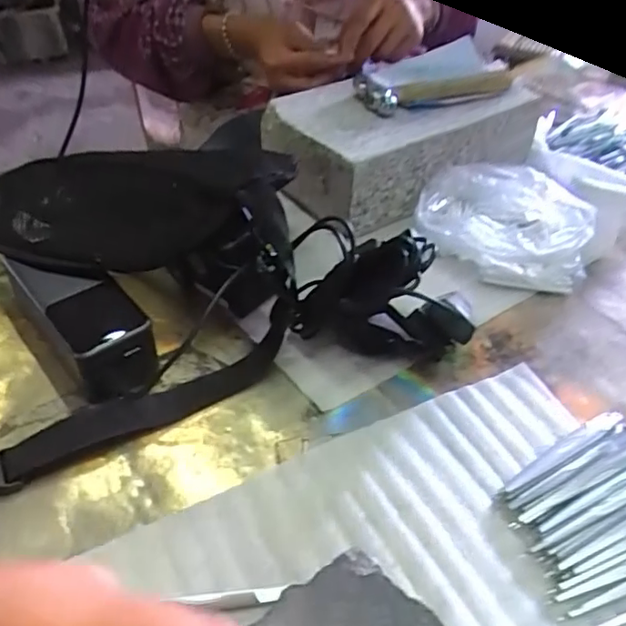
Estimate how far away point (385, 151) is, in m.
0.554
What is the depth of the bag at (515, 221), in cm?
52.4
